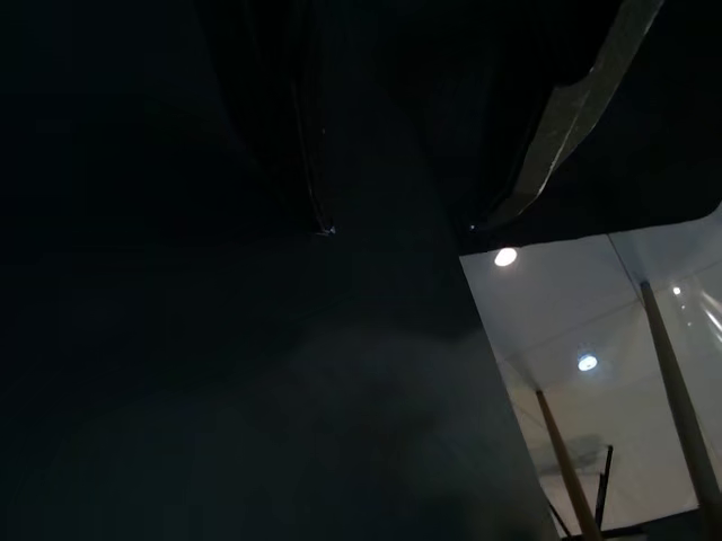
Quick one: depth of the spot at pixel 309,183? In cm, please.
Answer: 8.7 centimetres.
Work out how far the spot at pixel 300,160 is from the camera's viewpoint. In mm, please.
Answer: 81 millimetres.
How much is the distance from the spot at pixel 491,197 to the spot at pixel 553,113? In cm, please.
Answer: 2.2 centimetres.
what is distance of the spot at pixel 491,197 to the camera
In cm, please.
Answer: 8.9 centimetres.
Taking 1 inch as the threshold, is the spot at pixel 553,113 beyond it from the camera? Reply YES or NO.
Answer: YES.
